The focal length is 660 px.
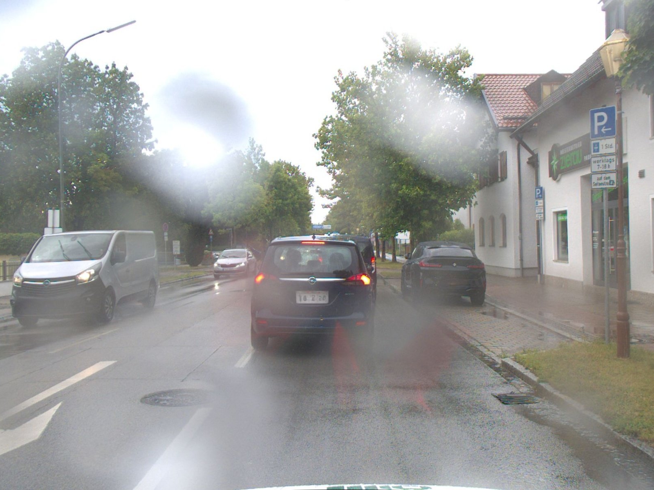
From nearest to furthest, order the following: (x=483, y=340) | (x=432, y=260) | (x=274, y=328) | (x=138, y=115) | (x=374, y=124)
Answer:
1. (x=274, y=328)
2. (x=483, y=340)
3. (x=432, y=260)
4. (x=374, y=124)
5. (x=138, y=115)

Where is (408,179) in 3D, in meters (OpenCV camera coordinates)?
(3.55, -2.75, 28.74)

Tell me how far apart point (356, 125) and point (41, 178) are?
14560 mm

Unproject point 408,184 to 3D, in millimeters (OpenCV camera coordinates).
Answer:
(3596, -2566, 29119)

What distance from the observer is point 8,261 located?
2377 cm

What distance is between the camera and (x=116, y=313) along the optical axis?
14.6m

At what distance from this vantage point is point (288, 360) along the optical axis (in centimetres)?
886

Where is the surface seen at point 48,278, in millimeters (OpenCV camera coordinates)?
(-5854, 664, 14030)

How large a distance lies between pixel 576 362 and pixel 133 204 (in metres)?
27.3

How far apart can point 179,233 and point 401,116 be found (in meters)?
22.4

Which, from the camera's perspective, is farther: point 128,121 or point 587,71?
point 128,121

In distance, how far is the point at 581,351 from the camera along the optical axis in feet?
29.2

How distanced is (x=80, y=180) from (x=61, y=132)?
2.25 m

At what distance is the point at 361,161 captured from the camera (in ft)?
94.3

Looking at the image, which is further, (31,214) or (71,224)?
(71,224)

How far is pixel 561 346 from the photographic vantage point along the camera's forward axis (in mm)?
9807

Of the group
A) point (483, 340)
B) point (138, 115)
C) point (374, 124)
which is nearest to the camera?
point (483, 340)

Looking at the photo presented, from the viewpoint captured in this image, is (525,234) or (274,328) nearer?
(274,328)

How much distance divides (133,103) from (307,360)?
27.4 metres

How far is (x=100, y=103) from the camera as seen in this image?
34.6 m

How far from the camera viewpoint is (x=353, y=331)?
887cm

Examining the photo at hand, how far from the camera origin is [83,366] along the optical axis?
860cm

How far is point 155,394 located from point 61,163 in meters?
23.6
